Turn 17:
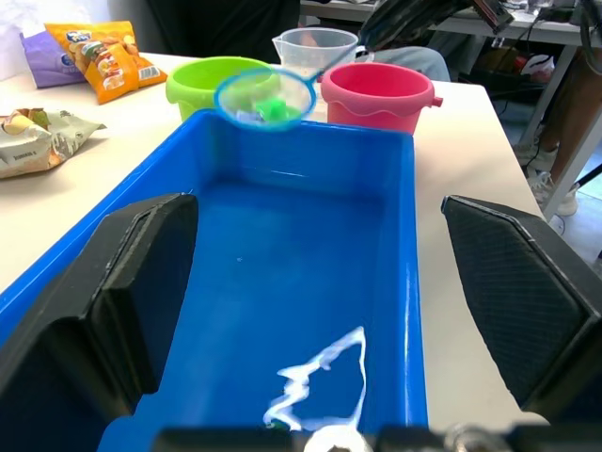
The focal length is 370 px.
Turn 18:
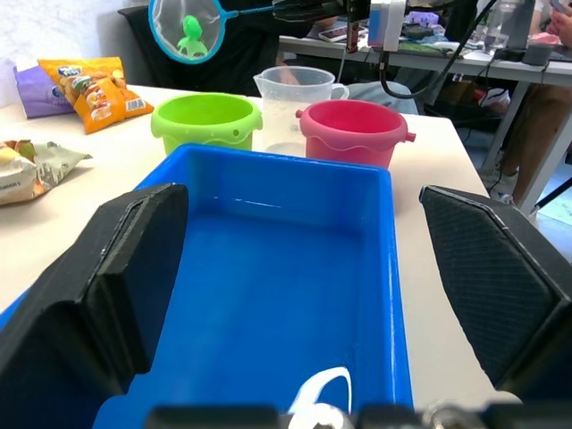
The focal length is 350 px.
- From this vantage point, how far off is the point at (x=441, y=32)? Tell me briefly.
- Close to 125.5 cm.
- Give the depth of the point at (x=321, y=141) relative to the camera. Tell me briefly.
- About 35.0 cm from the camera.
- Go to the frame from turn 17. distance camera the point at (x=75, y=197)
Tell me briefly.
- Roughly 35.5 cm.
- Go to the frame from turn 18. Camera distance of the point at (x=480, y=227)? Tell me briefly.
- 7.2 cm.
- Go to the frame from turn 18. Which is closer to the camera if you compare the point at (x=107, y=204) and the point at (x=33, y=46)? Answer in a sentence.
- The point at (x=107, y=204) sits closer.
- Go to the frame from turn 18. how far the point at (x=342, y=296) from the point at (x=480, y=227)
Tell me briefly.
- Around 19.2 cm, point to point.
